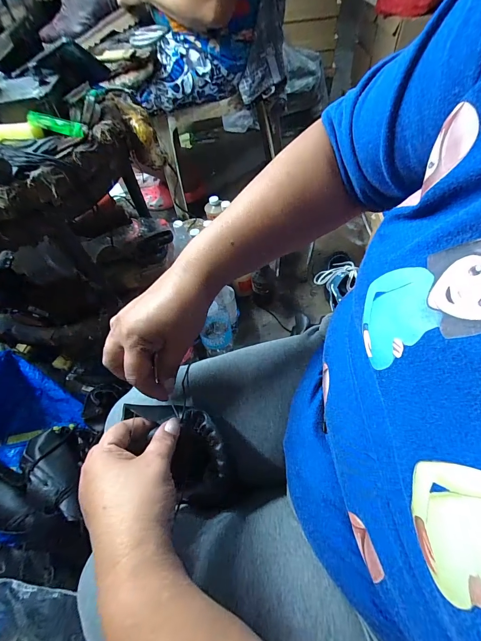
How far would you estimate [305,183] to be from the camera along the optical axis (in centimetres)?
26.3

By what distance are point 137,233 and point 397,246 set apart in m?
0.644

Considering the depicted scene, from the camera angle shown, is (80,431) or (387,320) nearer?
(387,320)

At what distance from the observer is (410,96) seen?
0.190 metres

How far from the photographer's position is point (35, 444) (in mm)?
595

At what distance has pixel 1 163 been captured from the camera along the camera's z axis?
1.177ft

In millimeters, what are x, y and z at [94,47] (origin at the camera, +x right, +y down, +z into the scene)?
(-392, -733, 801)

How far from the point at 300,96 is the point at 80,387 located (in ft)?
4.876

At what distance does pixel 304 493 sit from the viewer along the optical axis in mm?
244

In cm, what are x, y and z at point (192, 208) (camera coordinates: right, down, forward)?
(-18.8, -43.9, 117.0)

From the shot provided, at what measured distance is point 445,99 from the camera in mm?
169

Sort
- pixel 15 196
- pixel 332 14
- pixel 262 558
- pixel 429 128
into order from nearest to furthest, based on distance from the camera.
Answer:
pixel 429 128 → pixel 262 558 → pixel 15 196 → pixel 332 14

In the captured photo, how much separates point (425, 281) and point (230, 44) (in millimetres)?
873

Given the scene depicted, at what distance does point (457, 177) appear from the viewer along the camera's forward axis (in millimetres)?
145

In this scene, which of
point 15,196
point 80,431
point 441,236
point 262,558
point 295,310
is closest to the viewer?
point 441,236

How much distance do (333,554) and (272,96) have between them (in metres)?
1.072

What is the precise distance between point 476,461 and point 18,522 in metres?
0.751

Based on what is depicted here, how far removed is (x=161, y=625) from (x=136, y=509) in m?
0.058

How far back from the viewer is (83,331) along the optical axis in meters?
0.578

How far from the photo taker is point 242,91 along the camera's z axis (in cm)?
82.2

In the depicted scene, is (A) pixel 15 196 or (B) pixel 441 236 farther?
(A) pixel 15 196

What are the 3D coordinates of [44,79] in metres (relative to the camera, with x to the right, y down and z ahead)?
(-0.294, -0.362, 0.448)
